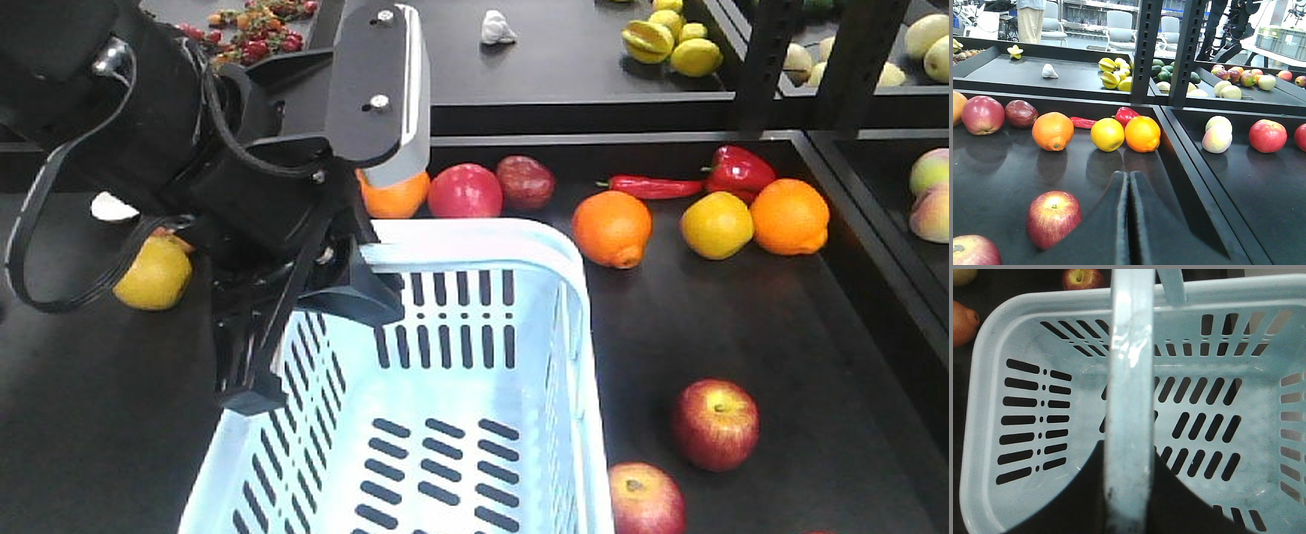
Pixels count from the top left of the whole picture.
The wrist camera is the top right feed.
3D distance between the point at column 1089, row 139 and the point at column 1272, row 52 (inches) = 97
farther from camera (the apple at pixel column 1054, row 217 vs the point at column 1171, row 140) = point at column 1171, row 140
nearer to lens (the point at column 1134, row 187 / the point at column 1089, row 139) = point at column 1134, row 187
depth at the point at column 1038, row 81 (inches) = 45
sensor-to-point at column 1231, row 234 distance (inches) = 15
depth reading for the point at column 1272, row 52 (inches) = 102
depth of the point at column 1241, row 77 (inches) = 58
